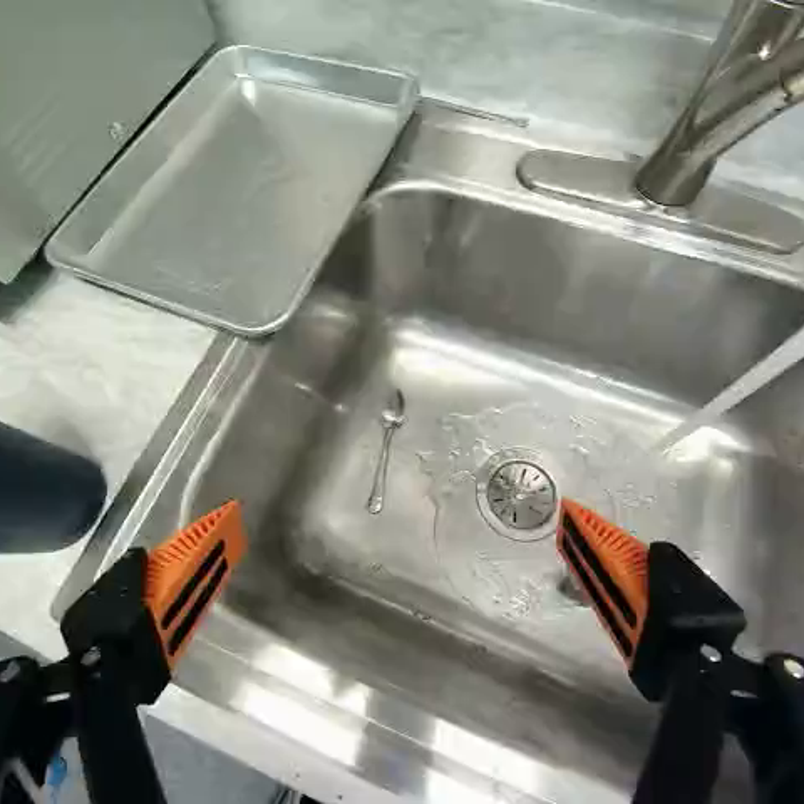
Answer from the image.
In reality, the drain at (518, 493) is 9.8 cm wide.
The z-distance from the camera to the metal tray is 38.1 cm.
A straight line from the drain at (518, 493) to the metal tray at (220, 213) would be 45.0 cm long.
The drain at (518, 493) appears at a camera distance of 50.4 cm.
